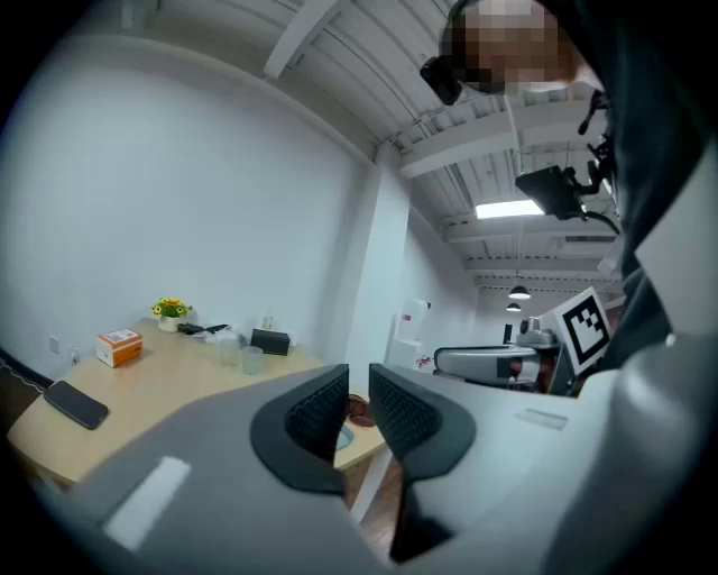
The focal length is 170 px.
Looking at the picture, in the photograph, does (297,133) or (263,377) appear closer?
(263,377)

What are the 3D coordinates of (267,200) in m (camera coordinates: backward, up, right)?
(-1.065, 0.605, -0.645)

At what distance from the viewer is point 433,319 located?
292.9 cm

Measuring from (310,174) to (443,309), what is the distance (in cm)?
327.6

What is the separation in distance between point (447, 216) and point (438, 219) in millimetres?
253

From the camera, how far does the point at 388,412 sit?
87mm

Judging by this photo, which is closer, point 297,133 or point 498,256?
point 297,133

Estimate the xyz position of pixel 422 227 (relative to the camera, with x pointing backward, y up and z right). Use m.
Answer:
(-2.571, 0.925, 1.060)

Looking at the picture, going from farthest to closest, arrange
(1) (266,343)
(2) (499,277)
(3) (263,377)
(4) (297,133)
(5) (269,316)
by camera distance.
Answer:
(2) (499,277)
(4) (297,133)
(5) (269,316)
(1) (266,343)
(3) (263,377)

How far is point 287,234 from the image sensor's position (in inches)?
46.84

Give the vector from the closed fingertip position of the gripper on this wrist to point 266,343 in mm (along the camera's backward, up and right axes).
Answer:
(-702, -260, -490)

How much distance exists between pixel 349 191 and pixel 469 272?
4.51 meters

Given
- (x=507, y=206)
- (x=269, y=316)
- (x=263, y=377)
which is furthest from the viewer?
(x=507, y=206)

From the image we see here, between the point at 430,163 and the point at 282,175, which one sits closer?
the point at 282,175

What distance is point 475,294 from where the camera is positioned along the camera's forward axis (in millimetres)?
4743

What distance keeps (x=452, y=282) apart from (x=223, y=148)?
4.23 m

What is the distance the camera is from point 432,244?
2821 millimetres

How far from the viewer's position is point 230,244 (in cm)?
92.3

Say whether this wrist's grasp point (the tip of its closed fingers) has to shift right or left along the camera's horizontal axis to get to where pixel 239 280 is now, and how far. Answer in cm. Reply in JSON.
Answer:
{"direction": "left", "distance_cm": 77.3}

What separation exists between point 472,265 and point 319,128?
448.7 centimetres

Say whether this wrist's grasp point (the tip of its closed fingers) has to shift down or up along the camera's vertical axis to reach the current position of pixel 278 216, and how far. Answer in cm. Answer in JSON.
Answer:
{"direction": "up", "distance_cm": 55.6}

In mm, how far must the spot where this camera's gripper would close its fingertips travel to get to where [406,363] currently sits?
1805

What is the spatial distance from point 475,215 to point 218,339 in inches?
144.00

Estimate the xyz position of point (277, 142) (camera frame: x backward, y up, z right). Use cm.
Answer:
(-104.8, 114.7, -63.9)

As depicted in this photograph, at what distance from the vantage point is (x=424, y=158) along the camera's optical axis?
150.8 centimetres

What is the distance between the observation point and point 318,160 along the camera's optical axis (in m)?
1.31

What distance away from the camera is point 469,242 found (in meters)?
3.37
